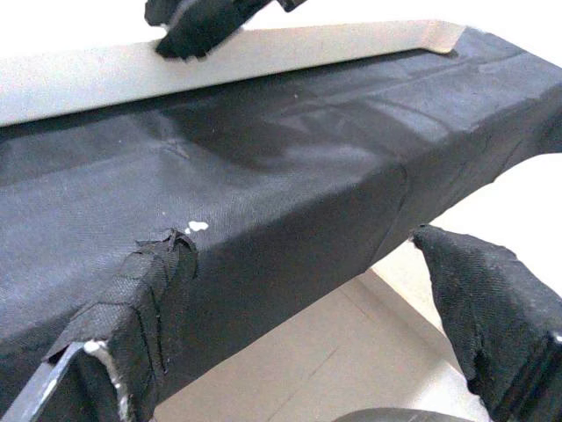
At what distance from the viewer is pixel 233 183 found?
189 millimetres

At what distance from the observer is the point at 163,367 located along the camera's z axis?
0.260 ft

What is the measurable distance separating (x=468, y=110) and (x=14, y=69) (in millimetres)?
338

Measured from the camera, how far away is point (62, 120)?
19.6cm

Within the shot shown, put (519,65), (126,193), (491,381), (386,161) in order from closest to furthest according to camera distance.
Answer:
1. (491,381)
2. (126,193)
3. (386,161)
4. (519,65)

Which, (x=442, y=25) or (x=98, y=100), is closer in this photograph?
(x=98, y=100)

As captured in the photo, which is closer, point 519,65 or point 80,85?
point 80,85

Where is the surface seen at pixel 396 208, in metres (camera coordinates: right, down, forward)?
(0.087, -0.002, 0.265)

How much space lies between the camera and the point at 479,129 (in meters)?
0.308

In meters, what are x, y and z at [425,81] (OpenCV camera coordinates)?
(0.144, -0.128, 0.348)

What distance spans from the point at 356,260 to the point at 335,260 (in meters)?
0.029

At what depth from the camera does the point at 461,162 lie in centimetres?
30.7

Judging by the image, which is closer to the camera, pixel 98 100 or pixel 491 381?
pixel 491 381

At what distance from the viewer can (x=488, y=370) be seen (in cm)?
7.3

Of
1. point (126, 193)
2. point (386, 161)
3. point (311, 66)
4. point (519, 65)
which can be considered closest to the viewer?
point (126, 193)

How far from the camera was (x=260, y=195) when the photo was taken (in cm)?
18.5

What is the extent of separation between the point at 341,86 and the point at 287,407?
2.382ft

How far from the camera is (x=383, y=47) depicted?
35.7cm

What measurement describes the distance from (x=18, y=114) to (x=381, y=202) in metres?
0.219

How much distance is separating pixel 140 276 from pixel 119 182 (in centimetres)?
11.5

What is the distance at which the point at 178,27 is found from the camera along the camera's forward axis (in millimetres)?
182

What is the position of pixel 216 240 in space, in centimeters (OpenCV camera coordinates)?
(-3.0, 1.4, 16.4)

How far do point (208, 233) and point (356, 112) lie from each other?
0.165m
